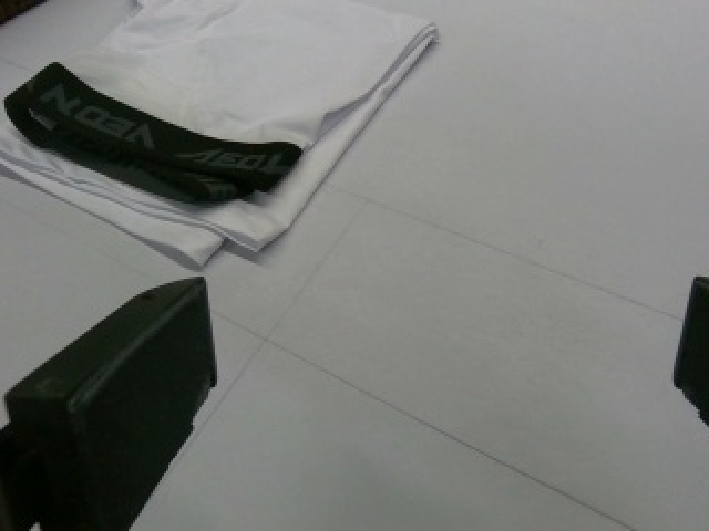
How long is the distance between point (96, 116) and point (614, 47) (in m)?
0.328

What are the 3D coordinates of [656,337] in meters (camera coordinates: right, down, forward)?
(0.133, 0.032, 0.199)

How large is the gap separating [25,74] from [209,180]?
20.9 cm

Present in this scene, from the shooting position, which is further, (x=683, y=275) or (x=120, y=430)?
(x=683, y=275)

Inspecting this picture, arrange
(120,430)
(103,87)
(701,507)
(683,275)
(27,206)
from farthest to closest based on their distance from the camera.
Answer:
(103,87), (27,206), (683,275), (701,507), (120,430)

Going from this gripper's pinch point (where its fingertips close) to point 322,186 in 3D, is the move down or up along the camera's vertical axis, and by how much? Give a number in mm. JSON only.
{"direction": "up", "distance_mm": 50}

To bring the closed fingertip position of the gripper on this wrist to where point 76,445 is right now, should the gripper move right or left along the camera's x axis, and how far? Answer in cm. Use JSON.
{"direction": "left", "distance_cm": 5.1}

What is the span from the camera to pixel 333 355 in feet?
0.705

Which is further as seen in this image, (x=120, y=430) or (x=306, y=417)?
(x=306, y=417)

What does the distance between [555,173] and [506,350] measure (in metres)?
0.111

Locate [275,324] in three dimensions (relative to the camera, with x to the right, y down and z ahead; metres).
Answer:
(-0.035, 0.027, 0.227)

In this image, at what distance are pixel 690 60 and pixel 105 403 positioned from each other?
37.3cm

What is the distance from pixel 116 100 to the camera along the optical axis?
29.8 cm

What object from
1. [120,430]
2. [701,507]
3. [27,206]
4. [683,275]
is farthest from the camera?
[27,206]

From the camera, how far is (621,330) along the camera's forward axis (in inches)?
7.99

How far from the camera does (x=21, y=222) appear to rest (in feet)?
0.922

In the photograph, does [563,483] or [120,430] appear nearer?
[120,430]

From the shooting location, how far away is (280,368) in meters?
0.215

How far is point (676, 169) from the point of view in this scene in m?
0.248

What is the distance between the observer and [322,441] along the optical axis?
0.639 ft

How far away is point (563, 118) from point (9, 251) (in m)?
0.318

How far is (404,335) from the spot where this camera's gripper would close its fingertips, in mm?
108

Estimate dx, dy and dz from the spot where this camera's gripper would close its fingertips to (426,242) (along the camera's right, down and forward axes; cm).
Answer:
(1.8, -1.8, 13.0)

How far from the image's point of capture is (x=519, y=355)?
20.3cm

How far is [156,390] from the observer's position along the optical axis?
7.4cm

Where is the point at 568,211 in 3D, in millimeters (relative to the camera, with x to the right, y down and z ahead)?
(111, -28, 241)

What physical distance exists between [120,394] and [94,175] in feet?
0.846
